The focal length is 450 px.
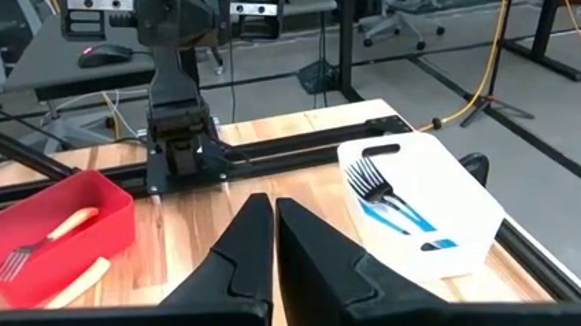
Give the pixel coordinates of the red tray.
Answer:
(54, 233)

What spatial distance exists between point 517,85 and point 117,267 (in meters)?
2.97

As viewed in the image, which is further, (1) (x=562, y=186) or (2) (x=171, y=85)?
(1) (x=562, y=186)

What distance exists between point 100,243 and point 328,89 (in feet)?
8.29

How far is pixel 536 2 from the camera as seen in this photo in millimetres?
4260

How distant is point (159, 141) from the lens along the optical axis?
0.65 meters

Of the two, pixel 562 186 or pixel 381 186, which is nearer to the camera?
pixel 381 186

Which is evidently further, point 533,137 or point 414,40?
point 414,40

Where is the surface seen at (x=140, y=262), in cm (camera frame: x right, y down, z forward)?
(-19.5, 12.9, 56.3)

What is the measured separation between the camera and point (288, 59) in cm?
345.3

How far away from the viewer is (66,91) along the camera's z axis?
0.96m

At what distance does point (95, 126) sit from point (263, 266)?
272.4 centimetres

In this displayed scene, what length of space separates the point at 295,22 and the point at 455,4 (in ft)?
11.26

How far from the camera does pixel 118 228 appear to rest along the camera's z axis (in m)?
0.55

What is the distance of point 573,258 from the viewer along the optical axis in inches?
67.88

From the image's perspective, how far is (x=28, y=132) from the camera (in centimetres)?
246.7

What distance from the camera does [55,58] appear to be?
103.7 centimetres

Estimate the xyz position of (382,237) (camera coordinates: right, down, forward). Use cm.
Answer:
(9.7, 8.0, 49.7)
